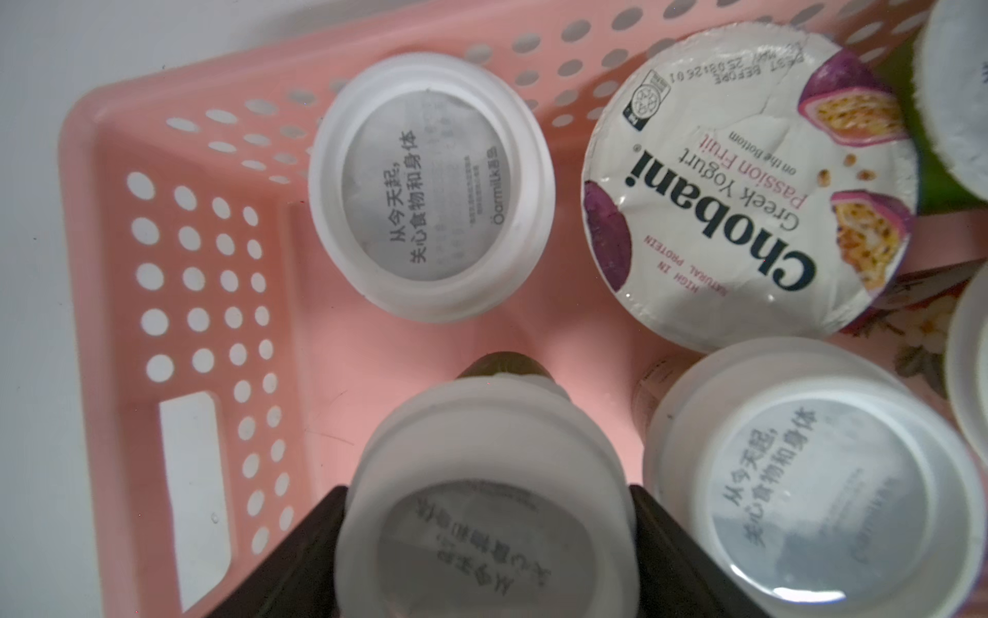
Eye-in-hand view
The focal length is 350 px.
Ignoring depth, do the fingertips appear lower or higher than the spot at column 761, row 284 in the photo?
Lower.
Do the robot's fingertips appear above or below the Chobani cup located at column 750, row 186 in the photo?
Below.
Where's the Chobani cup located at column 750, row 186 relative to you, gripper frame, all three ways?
8.0 cm to the right, then 7.0 cm up, then 4.8 cm forward.
